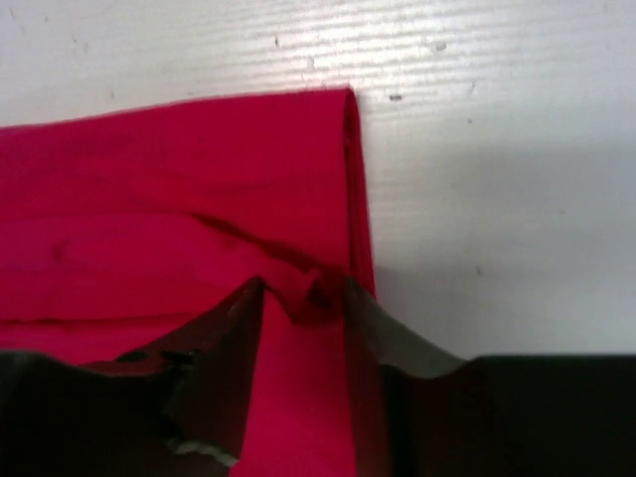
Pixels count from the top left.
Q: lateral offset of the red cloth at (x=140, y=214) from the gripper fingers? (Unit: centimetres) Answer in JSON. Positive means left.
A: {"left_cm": 7.8}
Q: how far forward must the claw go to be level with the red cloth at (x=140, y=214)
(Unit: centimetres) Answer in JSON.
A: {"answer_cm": 4.5}
